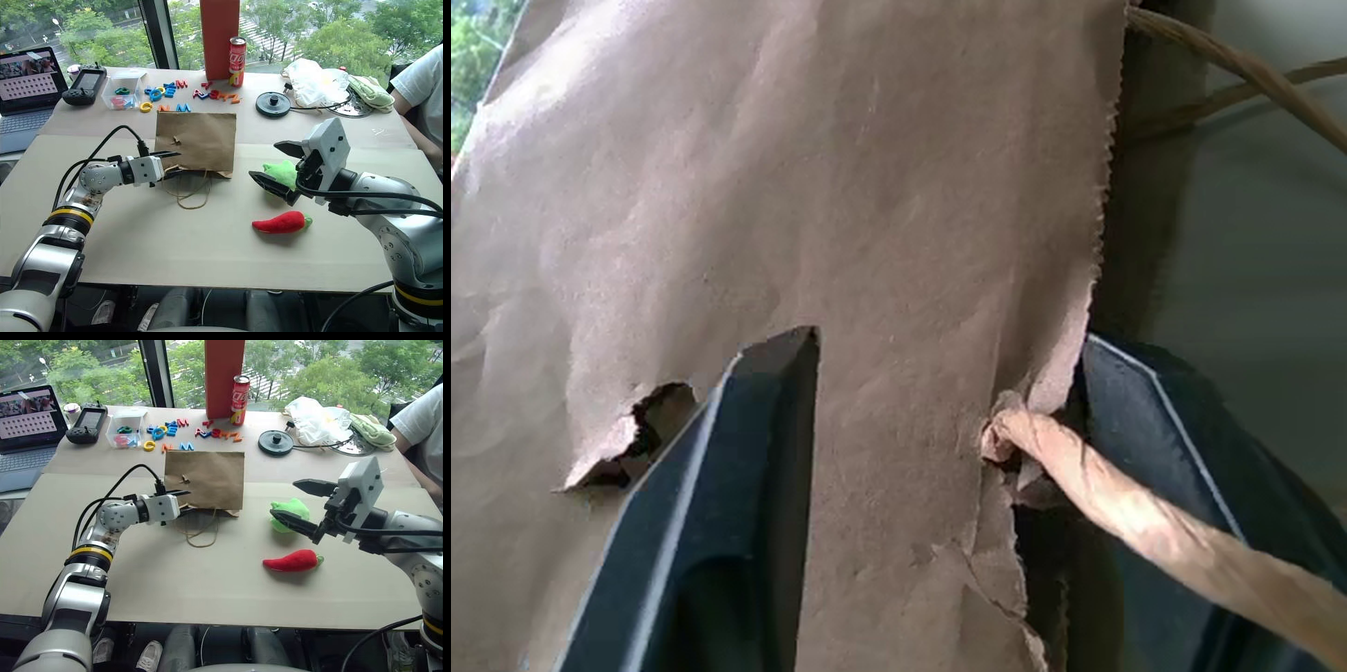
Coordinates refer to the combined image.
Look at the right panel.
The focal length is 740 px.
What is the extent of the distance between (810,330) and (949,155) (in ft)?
0.161

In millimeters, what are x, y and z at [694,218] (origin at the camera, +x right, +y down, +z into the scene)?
(-41, -23, 145)

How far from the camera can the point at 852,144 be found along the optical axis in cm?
13.5

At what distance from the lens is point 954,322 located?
113mm

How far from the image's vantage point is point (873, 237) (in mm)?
127

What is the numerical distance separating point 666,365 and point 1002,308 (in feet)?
0.221

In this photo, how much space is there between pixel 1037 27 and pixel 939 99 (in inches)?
0.85

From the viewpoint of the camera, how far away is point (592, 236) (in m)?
0.165

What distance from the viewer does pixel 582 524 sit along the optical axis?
0.455 ft

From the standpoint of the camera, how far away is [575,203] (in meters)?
0.173

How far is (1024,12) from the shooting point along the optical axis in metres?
0.130

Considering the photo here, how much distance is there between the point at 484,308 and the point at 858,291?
101 millimetres

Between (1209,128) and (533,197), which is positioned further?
(533,197)

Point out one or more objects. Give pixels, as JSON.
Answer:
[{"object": "cord handle", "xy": [1184, 538]}]

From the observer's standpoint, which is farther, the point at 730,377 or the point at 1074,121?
the point at 1074,121

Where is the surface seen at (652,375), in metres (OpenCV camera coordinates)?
(-0.048, 0.008, 0.140)

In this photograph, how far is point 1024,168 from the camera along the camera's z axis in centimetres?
11.9

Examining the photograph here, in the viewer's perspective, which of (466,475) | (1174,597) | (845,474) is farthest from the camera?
(466,475)
